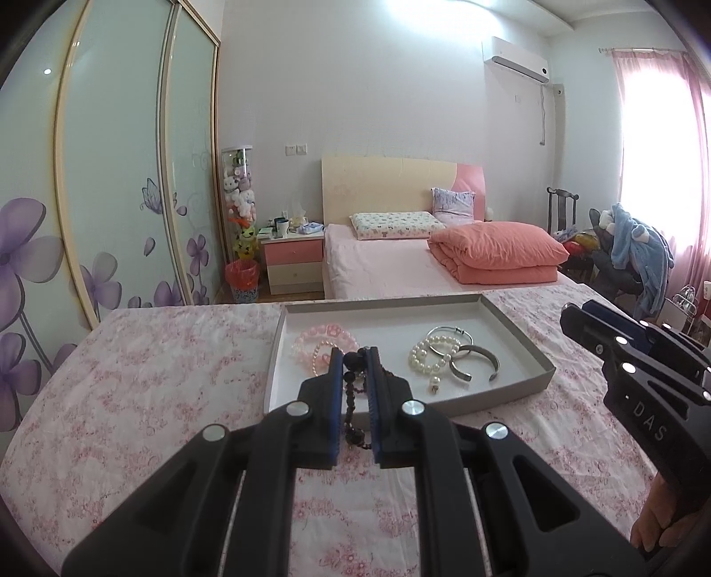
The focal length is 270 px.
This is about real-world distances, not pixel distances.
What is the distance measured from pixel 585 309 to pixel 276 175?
7.347 feet

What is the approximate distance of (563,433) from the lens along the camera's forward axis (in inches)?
7.72

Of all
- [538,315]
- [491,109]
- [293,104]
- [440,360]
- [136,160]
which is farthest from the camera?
[491,109]

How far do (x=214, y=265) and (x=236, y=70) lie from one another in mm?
1666

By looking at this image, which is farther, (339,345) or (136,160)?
(136,160)

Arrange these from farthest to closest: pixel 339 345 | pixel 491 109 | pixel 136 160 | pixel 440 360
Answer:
pixel 491 109
pixel 136 160
pixel 339 345
pixel 440 360

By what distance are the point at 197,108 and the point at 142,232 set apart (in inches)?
42.17

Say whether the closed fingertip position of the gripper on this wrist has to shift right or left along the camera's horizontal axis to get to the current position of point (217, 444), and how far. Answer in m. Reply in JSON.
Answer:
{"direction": "left", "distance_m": 0.035}

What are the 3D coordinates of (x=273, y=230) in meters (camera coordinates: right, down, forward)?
(-0.622, -0.460, 2.014)

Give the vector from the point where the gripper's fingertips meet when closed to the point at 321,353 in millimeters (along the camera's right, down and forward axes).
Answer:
(-39, 43, 191)

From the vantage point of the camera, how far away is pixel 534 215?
249.4cm

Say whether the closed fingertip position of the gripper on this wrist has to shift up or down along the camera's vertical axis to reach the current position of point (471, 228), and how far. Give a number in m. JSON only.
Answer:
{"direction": "up", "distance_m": 0.358}

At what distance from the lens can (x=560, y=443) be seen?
0.610 feet

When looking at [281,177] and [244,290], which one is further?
[281,177]

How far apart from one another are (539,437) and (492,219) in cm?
252.2

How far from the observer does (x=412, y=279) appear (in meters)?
1.277

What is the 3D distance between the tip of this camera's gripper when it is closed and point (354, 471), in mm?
138

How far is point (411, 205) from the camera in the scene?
218.7 centimetres

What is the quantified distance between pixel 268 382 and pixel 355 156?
211.3 cm

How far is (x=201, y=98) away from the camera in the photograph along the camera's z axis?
139.0 centimetres

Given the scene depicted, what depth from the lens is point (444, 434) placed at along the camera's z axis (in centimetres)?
6.1

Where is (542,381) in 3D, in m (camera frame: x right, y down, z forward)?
(0.217, 0.106, 0.246)

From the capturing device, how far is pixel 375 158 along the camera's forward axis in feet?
6.599

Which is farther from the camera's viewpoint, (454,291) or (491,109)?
(491,109)

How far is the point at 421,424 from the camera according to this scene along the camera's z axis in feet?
0.216

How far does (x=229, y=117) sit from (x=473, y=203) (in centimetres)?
219.5

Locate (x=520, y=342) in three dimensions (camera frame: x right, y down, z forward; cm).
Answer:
(22.6, 7.2, 31.7)
